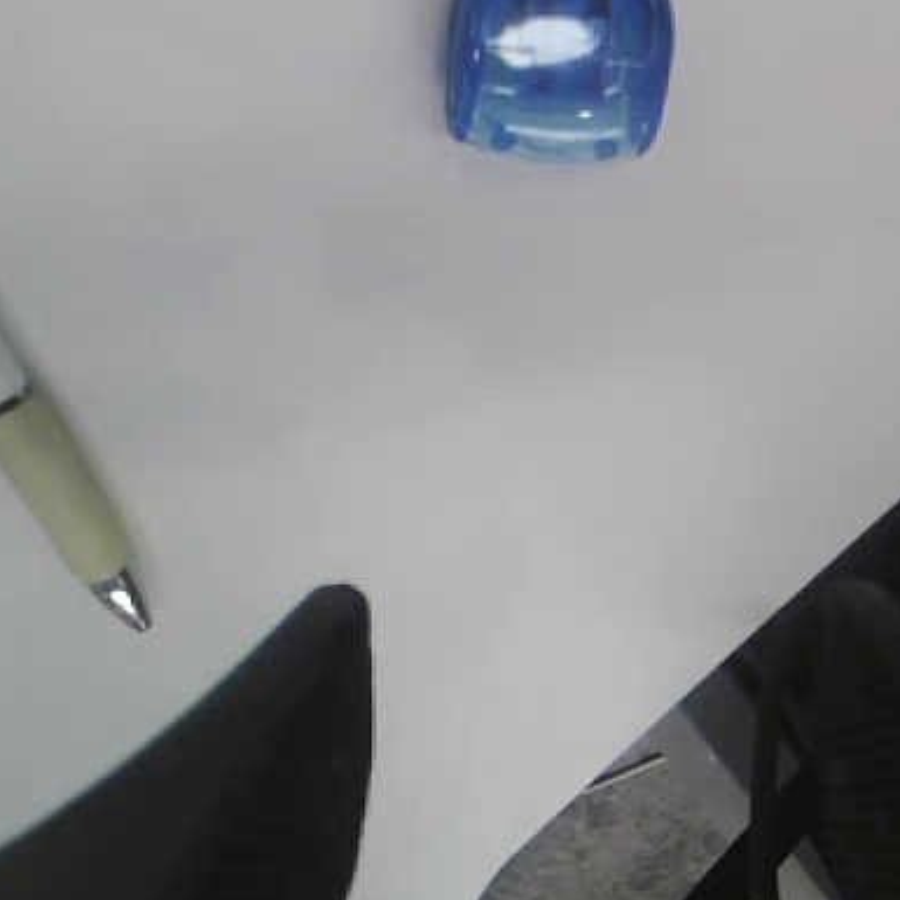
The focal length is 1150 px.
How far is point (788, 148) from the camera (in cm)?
21.9
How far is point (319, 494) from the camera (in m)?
0.228
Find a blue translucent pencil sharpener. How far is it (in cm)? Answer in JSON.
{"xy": [562, 19], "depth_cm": 18.5}
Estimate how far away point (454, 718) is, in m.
0.259
